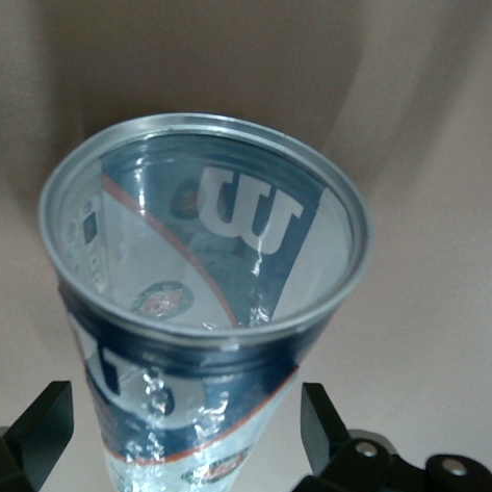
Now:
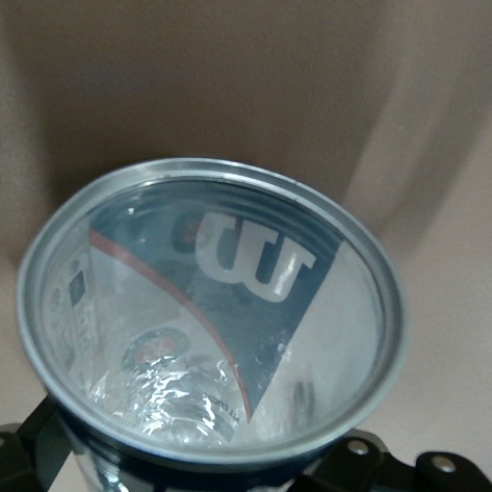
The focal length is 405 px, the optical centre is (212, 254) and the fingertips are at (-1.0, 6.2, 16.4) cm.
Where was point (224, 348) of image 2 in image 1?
[224, 303]
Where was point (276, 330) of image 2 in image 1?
[270, 282]
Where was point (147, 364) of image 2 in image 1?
[153, 316]
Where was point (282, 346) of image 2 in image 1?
[275, 297]
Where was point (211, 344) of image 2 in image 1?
[212, 299]
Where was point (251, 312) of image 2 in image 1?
[248, 265]
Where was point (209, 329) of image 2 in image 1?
[211, 283]
